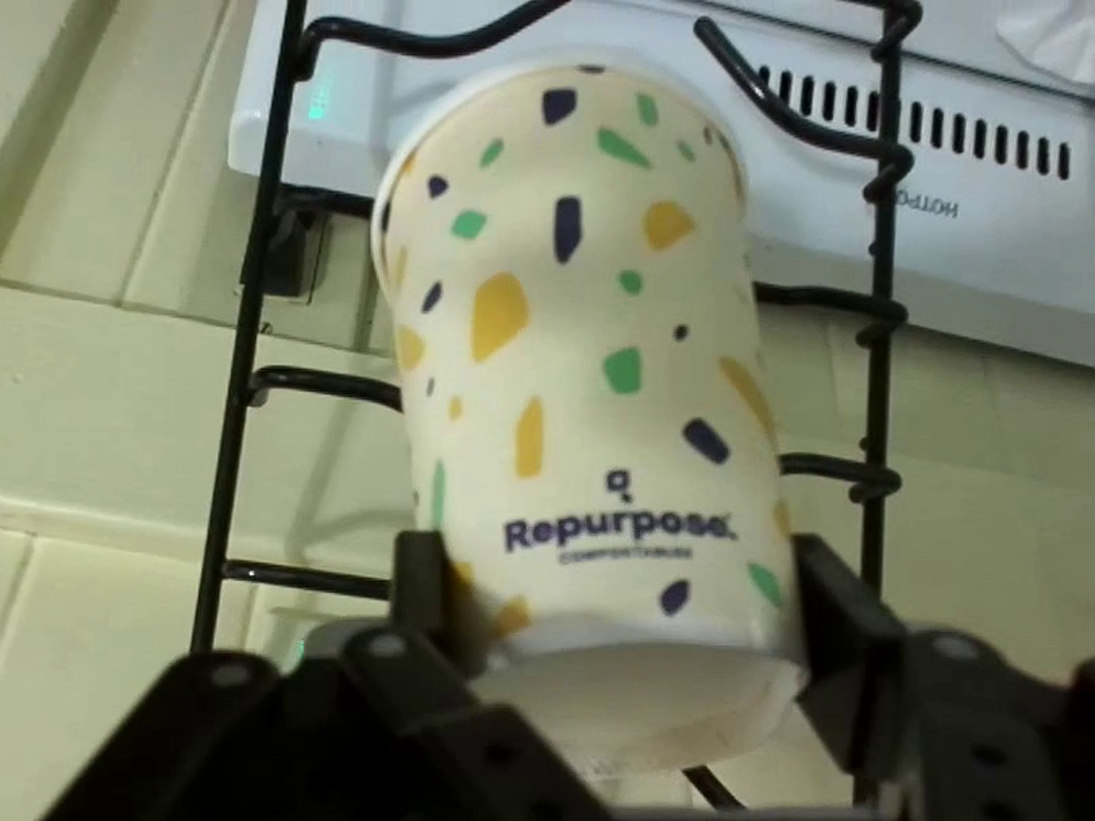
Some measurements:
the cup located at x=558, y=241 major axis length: 0.13m
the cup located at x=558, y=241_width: 0.06m
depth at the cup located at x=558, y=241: 0.17m
